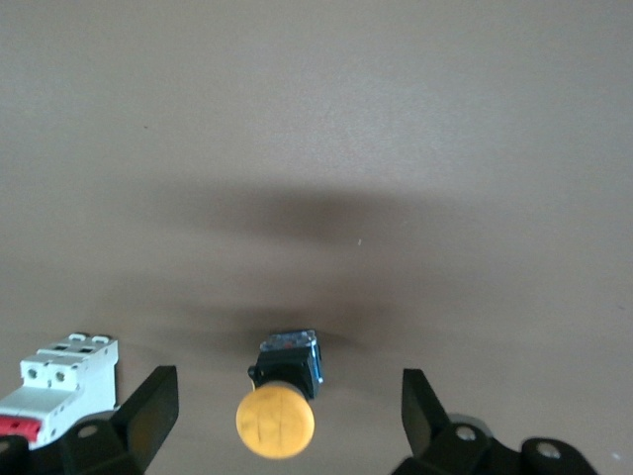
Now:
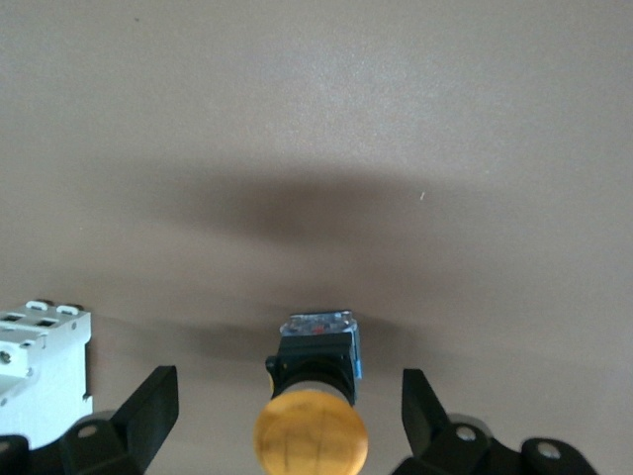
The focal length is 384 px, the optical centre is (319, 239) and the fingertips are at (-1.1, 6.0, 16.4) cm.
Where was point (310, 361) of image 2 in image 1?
[280, 368]
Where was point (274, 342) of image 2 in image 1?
[258, 356]
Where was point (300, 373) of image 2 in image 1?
[271, 377]
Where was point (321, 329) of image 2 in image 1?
[290, 344]
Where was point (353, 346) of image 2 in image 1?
[313, 357]
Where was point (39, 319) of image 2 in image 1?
[80, 347]
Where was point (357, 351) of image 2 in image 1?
[318, 359]
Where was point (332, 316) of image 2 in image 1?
[299, 334]
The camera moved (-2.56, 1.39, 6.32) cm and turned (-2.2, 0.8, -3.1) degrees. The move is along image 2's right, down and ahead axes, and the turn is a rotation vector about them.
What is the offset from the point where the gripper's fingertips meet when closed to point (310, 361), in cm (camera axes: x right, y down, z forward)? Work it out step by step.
Same point in image 1: (280, 368)
Lens distortion: small
Without the rotation = (280, 368) rotated by (2.2, -0.8, 3.1) degrees = (269, 350)
Shift in x = 269 - 310 = -41 px
Pixels from centre = 269 - 319 = -50 px
Depth = (focal length * move right - pixels from centre * move ahead) / shift = (384 * (-2.56) - (-50) * 6.32) / (-41) = (-983.04 - (-316)) / (-41) = -667.04 / (-41) = 16.3 cm
Right of the camera = (x - centre x) * depth / focal length = (310 - 319) * 16.3 / 384 = -0.4 cm
Down from the camera = (y - centre y) * depth / focal length = (361 - 239) * 16.3 / 384 = 5.2 cm
Offset = (right, down, depth) - fingertips = (-0.4, 5.2, 16.3) - (-1.1, 6.0, 16.4) = (0.7, -0.8, -0.1) cm
Between the fingers? yes
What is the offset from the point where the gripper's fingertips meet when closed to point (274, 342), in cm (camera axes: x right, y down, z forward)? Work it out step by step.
Same point in image 1: (258, 356)
Lens distortion: small
Without the rotation = (258, 356) rotated by (2.2, -0.8, 3.1) degrees = (247, 337)
Shift in x = 247 - 274 = -27 px
Pixels from centre = 247 - 319 = -72 px
Depth = (focal length * move right - pixels from centre * move ahead) / shift = (384 * (-2.56) - (-72) * 6.32) / (-27) = (-983.04 - (-455.04)) / (-27) = -528 / (-27) = 19.6 cm
Right of the camera = (x - centre x) * depth / focal length = (274 - 319) * 19.6 / 384 = -2.3 cm
Down from the camera = (y - centre y) * depth / focal length = (342 - 239) * 19.6 / 384 = 5.3 cm
Offset = (right, down, depth) - fingertips = (-2.3, 5.3, 19.6) - (-1.1, 6.0, 16.4) = (-1.2, -0.7, 3.2) cm
Between the fingers? no
